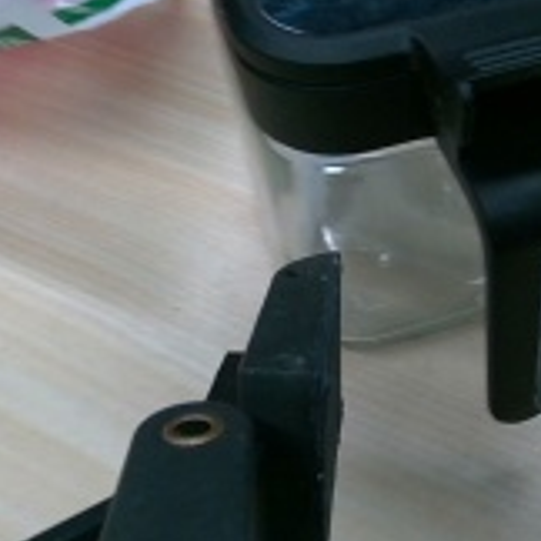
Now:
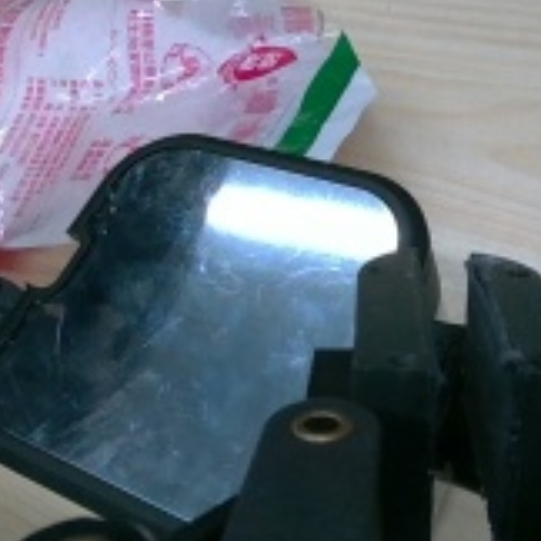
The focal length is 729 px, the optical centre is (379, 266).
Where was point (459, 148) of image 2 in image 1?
hidden
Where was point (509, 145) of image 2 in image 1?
hidden
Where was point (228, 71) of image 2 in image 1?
out of view
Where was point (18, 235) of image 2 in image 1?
out of view
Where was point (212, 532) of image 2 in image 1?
on the gripper
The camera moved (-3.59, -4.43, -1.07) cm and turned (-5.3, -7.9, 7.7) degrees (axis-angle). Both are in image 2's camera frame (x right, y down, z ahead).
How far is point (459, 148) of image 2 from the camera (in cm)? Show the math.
In image 1: hidden, so can't triangulate
Estimated depth ~ 24.8 cm
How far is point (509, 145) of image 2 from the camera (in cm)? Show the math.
In image 1: hidden, so can't triangulate
Estimated depth ~ 24.4 cm
